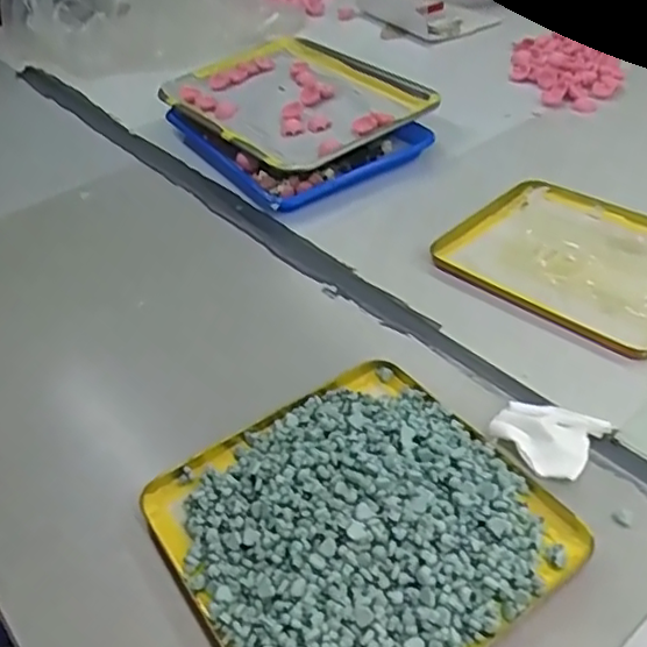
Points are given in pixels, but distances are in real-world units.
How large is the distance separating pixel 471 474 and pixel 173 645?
23.3 cm

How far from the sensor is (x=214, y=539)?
0.499 meters

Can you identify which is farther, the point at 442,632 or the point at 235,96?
the point at 235,96

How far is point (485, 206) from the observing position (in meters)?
0.820

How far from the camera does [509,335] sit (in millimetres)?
660

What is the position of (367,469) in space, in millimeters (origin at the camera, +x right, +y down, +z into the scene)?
(31, 104, 507)

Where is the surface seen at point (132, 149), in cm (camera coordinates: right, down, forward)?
(-27.0, -24.6, 100.7)

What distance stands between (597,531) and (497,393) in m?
0.146

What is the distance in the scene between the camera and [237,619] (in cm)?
45.6

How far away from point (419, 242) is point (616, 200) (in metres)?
0.234

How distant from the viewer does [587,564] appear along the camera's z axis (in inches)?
18.51

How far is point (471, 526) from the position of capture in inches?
18.98

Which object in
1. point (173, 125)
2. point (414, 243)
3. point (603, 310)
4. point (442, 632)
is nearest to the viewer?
point (442, 632)

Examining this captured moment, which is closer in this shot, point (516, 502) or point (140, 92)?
point (516, 502)

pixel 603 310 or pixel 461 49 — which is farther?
pixel 461 49

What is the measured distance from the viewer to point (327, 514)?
0.485 metres

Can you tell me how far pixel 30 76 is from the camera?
130.8 cm

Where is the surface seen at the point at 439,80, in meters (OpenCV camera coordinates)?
(0.185, -0.388, 1.139)

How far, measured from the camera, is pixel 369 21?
138.9cm

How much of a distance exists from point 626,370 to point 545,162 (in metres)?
0.384

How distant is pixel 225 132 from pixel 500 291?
433 millimetres

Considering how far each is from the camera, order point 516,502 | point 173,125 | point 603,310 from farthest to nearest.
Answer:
point 173,125 → point 603,310 → point 516,502

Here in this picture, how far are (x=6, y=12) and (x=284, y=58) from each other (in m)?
0.642
